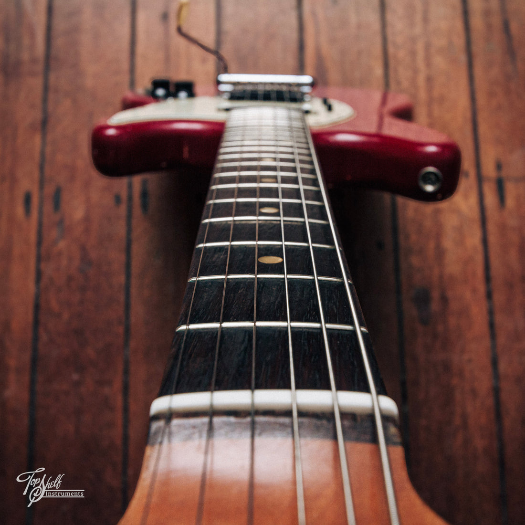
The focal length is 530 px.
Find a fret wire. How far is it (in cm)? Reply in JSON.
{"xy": [267, 324], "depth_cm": 12.3}
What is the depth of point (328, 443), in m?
0.102
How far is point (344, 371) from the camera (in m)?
0.113
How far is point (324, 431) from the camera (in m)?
0.103
